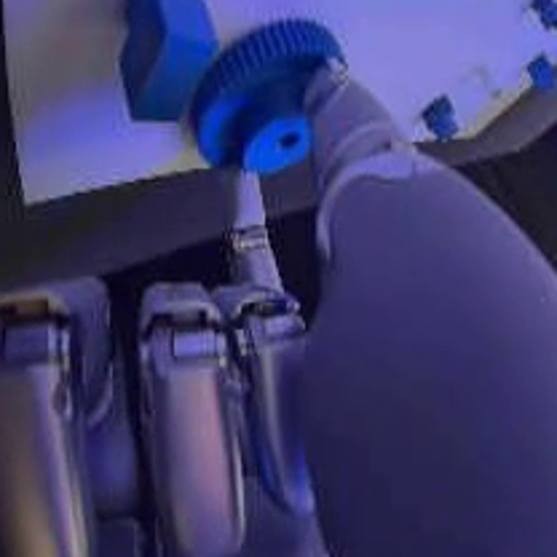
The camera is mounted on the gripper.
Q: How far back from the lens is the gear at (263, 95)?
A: approximately 11.0 cm
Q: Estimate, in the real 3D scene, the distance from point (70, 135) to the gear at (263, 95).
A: approximately 6.4 cm
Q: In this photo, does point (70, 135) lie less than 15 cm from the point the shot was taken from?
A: yes
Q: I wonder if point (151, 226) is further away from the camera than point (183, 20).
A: yes
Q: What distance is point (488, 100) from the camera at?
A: approximately 25.5 cm
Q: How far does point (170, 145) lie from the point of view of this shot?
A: approximately 13.6 cm
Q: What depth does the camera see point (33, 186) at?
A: approximately 11.3 cm
